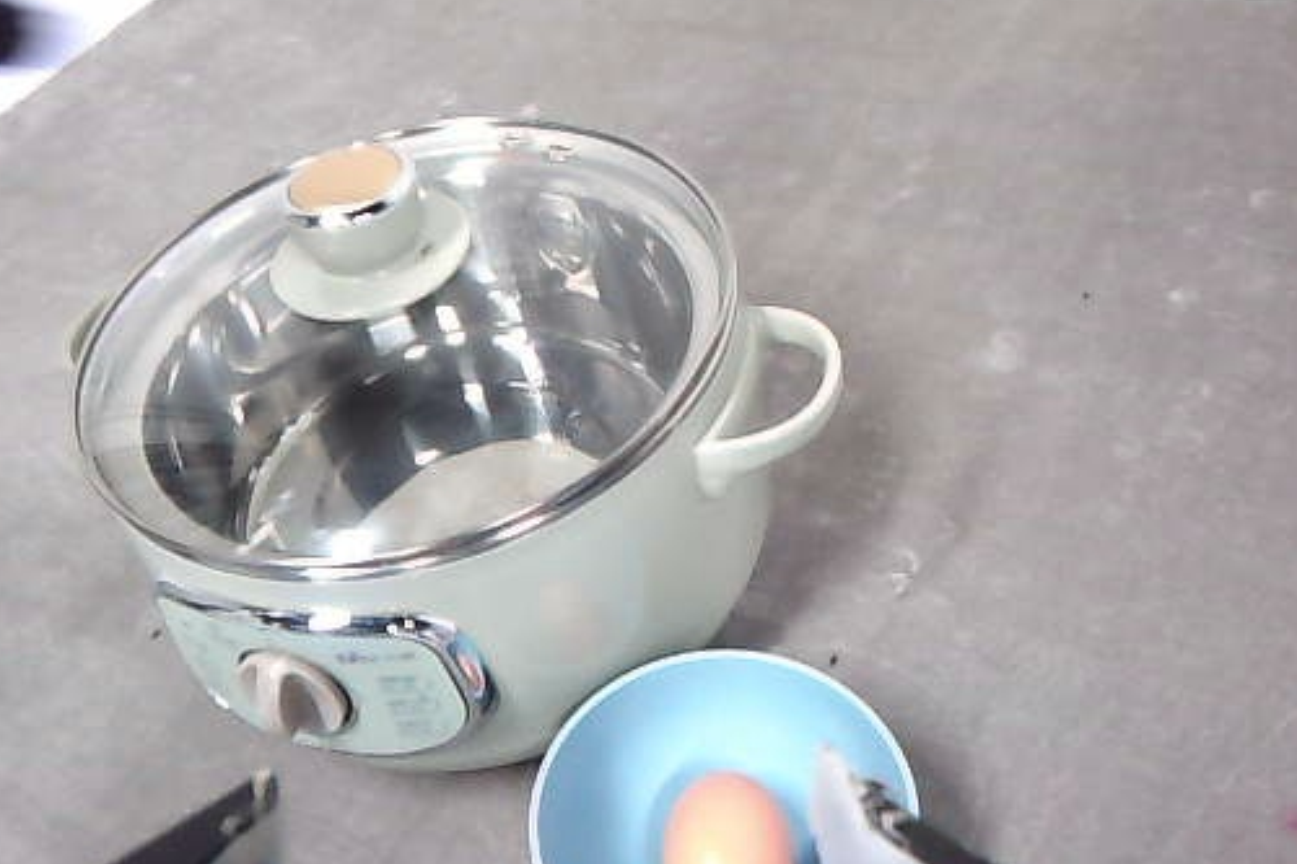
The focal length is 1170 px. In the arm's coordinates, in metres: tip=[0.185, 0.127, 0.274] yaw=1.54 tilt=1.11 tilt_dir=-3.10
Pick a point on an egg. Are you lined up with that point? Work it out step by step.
Egg: at (725, 860)
Where the gripper would land if it went straight down: below the image
Gap right in the image ≈ 0.021 m
Gap up in the image ≈ 0.110 m
Image right, in the arm's axes = (cos(yaw), sin(yaw)) = (cos(1.54), sin(1.54)) = (0.031, 1.000)
Image up, in the arm's axes = (-sin(yaw), cos(yaw)) = (-1.000, 0.031)
Move = gap right × image right + gap up × image up = 0.021 × (0.031, 1.000) + 0.110 × (-1.000, 0.031) = (-0.109, 0.024) m
New position = tip + move = (0.185, 0.127) + (-0.109, 0.024) = (0.076, 0.151) m
Distance to move = √((-0.109)² + 0.024²) = 0.112 m
Lined up (within 0.02 m)? 0.112 ≥ 0.02, so no
